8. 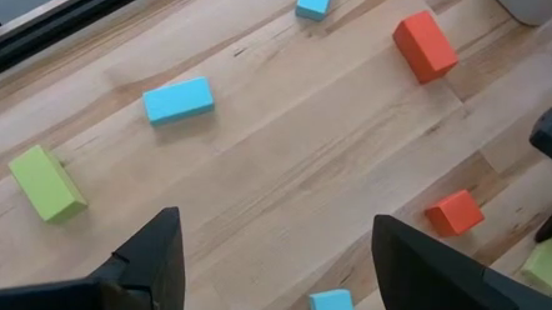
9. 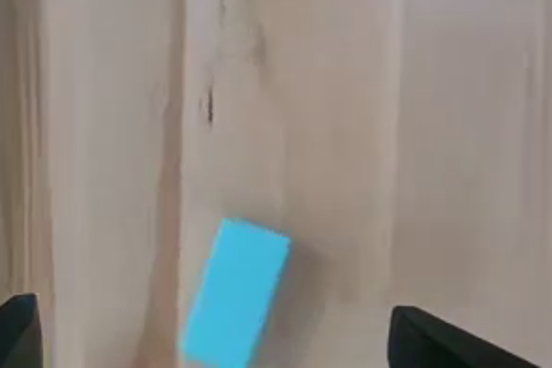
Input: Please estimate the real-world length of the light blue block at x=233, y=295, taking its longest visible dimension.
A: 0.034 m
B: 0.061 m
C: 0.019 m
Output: B
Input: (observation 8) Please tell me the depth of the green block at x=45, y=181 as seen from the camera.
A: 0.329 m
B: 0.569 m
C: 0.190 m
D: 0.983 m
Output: A
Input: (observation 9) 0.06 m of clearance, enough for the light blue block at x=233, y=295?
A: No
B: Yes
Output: B
